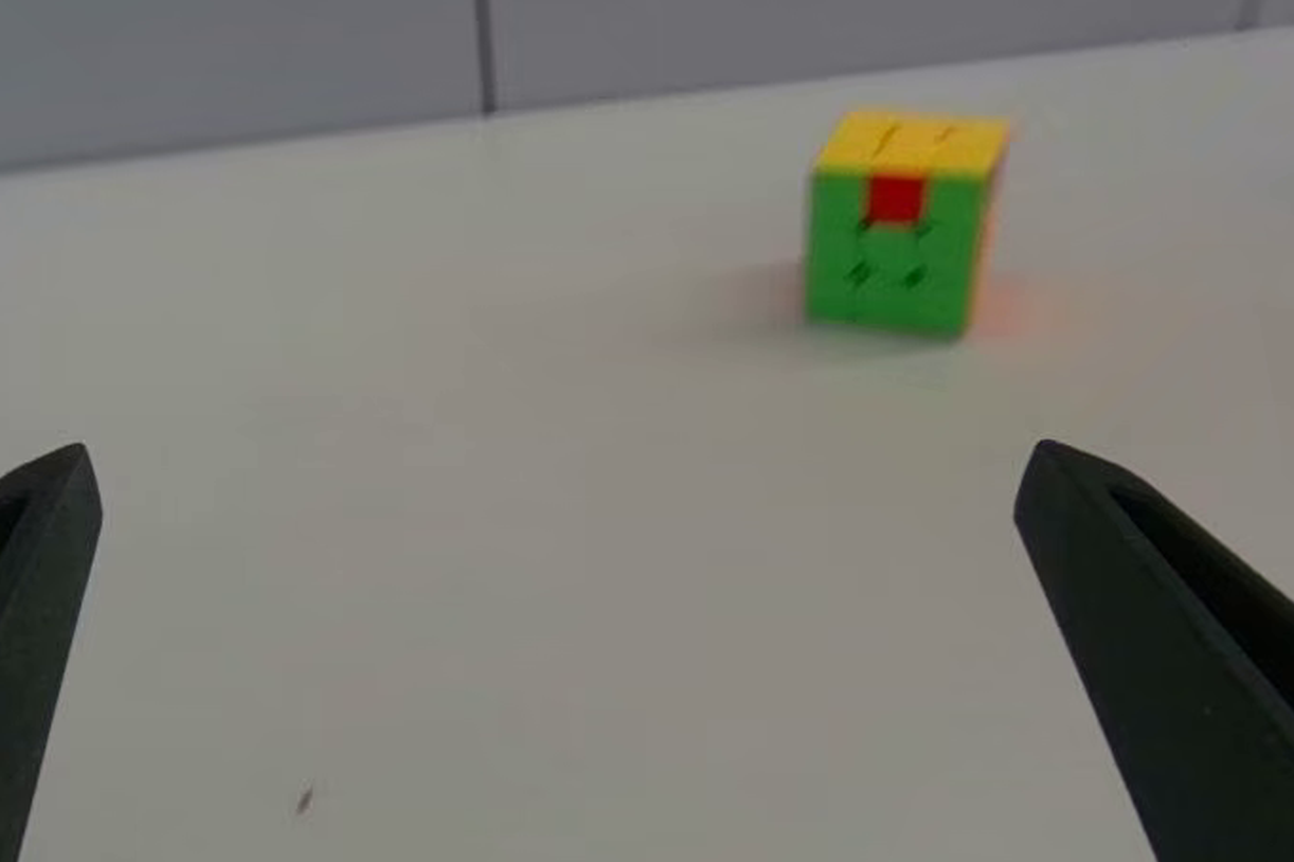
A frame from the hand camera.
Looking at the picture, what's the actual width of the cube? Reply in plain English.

Looks like 2 inches.

